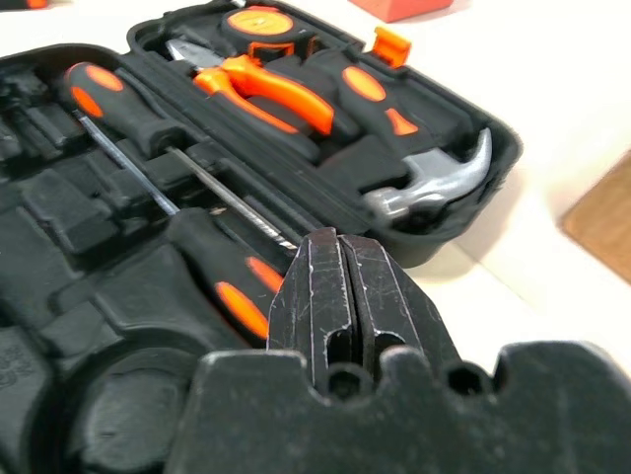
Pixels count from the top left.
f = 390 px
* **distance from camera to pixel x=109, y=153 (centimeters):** 19.7
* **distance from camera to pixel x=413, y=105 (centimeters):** 24.6
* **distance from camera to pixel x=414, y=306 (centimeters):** 6.7
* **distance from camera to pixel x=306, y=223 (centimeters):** 16.8
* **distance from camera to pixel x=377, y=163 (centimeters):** 20.0
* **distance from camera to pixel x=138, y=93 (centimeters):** 22.2
